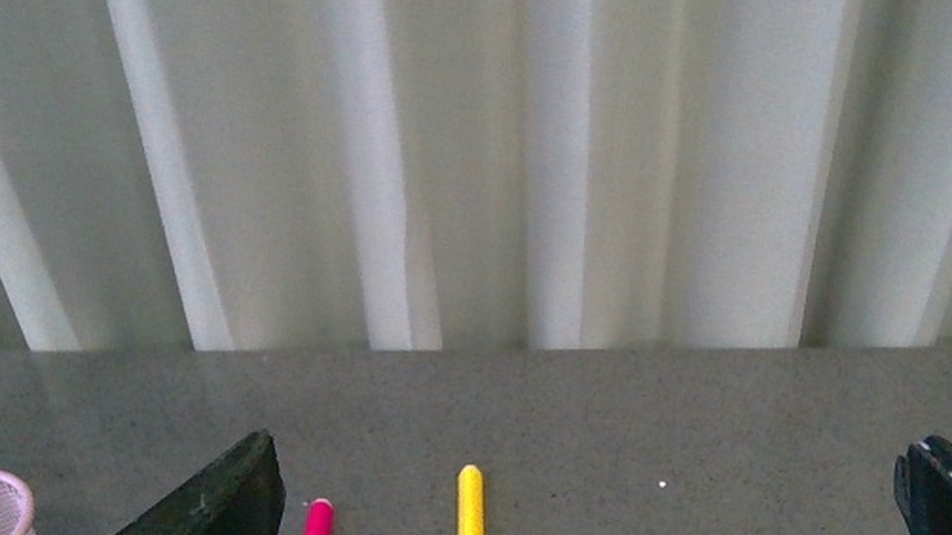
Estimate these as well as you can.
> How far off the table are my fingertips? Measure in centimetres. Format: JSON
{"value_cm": 28.9}
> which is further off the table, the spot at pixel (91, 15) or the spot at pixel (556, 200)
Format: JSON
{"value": "spot at pixel (91, 15)"}
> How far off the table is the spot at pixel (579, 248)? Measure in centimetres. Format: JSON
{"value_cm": 9.8}
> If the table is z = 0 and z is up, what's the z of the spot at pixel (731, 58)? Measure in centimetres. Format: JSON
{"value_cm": 24.4}
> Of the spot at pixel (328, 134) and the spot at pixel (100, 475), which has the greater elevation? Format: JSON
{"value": "spot at pixel (328, 134)"}
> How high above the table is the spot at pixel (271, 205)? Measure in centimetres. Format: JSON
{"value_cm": 12.9}
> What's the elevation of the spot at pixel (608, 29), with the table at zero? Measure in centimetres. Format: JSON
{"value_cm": 26.9}
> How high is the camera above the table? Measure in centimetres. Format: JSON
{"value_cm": 35.5}
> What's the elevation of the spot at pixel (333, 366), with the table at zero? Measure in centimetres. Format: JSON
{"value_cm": 0.0}
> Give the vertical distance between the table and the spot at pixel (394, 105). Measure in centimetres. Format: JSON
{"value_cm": 22.0}
